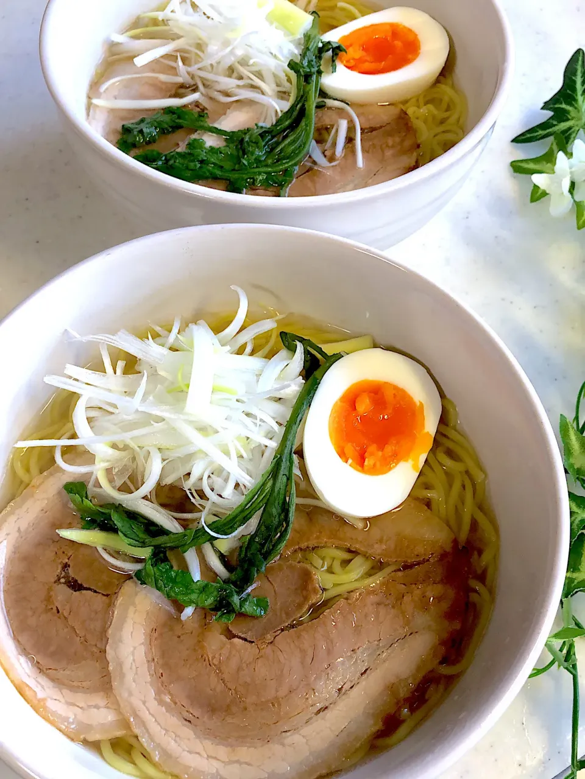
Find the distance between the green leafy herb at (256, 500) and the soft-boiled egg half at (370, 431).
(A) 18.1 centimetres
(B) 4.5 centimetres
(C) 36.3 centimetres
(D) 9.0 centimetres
B
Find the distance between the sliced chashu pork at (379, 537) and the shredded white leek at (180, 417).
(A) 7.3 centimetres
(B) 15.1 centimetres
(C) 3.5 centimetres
A
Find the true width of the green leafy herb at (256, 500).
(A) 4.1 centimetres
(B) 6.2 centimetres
B
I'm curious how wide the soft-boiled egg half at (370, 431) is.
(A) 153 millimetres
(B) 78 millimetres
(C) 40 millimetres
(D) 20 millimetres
C
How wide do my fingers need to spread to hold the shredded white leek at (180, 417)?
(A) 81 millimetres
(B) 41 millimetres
A
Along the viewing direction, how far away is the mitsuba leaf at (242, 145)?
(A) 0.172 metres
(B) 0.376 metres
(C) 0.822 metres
B
